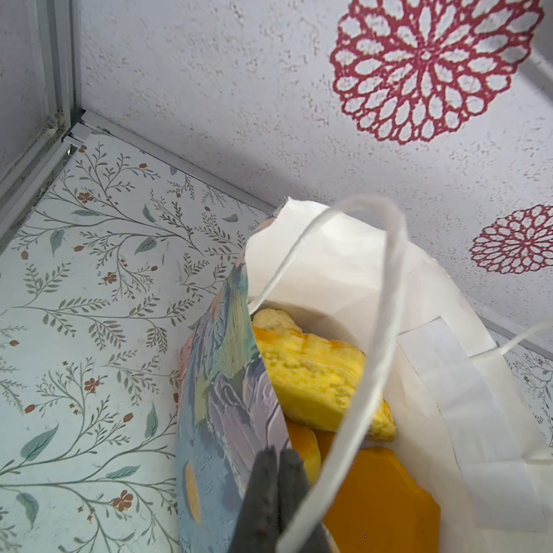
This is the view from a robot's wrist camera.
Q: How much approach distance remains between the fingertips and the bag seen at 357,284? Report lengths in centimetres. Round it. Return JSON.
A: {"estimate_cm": 15}
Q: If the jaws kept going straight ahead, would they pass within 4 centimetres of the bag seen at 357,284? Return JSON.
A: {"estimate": false}
